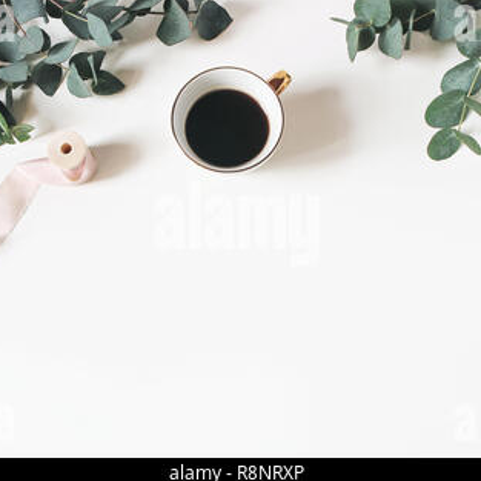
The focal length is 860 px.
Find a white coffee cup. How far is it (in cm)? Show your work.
Position in the image: (245, 86)
Opposite edges: (172, 117), (280, 102)
Apparent size = √((280 − 172)² + (117 − 102)²) = 109 px
Actual size ≈ 8.6 cm
Distance from the camera = focal length × actual size ÷ apparent size = 860 × 8.6 ÷ 109 = 67.9 cm
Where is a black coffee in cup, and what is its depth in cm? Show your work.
Position in the image: (226, 128)
Opposite edges: (186, 123), (269, 132)
Apparent size = √((269 − 186)² + (132 − 123)²) = 83 px
Actual size ≈ 6.7 cm
Distance from the camera = focal length × actual size ÷ apparent size = 860 × 6.7 ÷ 83 = 69.4 cm
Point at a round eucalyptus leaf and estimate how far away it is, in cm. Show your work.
Position in the image: (446, 109)
Opposite edges: (429, 123), (464, 94)
Apparent size = √((464 − 429)² + (123 − 94)²) = 45 px
Actual size ≈ 3.7 cm
Distance from the camera = focal length × actual size ÷ apparent size = 860 × 3.7 ÷ 45 = 70.7 cm
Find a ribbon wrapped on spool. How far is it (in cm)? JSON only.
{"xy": [2, 218], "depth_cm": 71.4}
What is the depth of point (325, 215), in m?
0.712
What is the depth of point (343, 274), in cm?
71.0
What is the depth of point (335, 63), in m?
0.722
